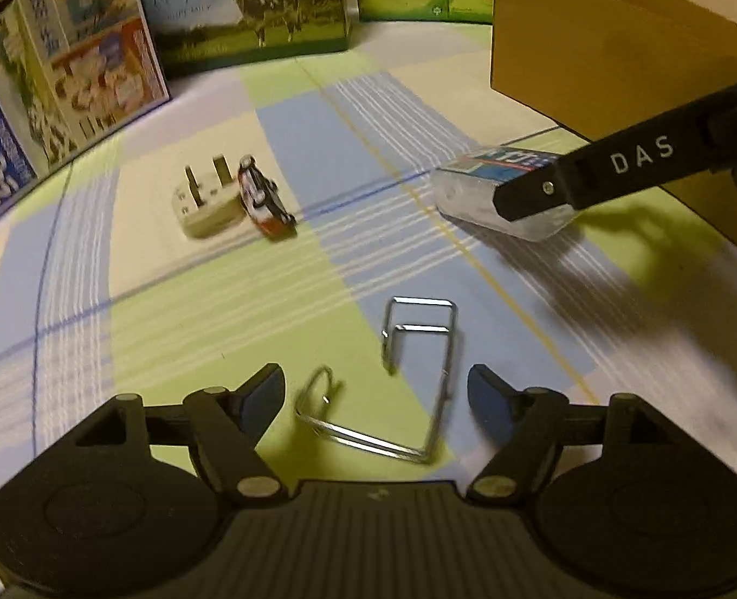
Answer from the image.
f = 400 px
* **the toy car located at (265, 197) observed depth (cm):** 23
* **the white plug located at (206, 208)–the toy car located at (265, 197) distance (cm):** 5
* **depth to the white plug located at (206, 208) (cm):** 24
